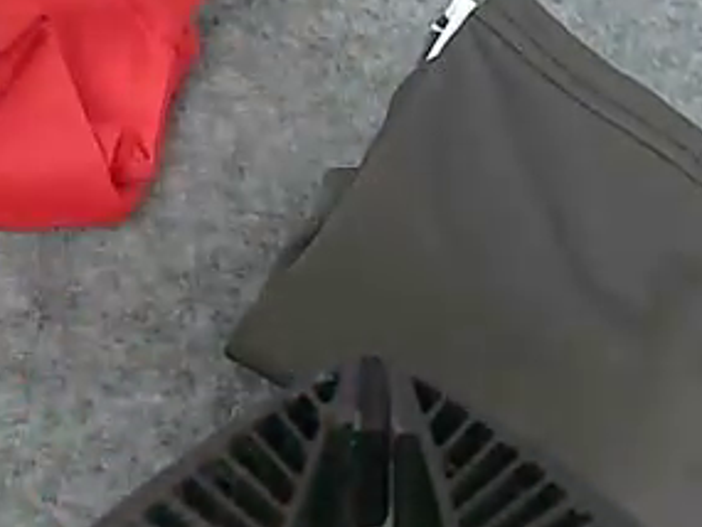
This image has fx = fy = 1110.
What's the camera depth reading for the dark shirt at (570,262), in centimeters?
35 centimetres
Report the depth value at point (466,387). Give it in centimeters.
32 centimetres
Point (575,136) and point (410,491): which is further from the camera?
point (575,136)
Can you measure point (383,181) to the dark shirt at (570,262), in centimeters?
7 centimetres
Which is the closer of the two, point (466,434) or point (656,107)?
point (466,434)
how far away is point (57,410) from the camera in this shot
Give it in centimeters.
32 centimetres
